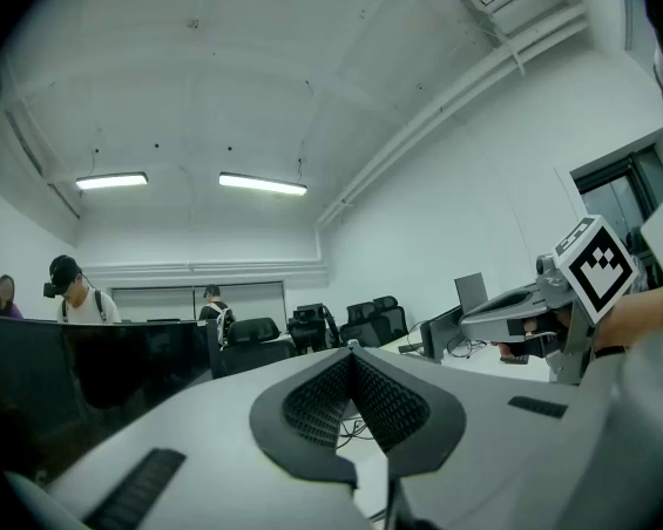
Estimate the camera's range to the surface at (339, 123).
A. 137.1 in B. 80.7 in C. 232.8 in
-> B
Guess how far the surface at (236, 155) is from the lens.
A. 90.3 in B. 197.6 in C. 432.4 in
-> A
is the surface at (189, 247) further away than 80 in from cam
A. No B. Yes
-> B
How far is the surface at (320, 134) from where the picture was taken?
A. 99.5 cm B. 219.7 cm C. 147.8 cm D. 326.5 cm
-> B
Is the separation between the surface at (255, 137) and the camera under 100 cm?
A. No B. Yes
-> A
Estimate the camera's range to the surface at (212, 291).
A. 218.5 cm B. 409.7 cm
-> A
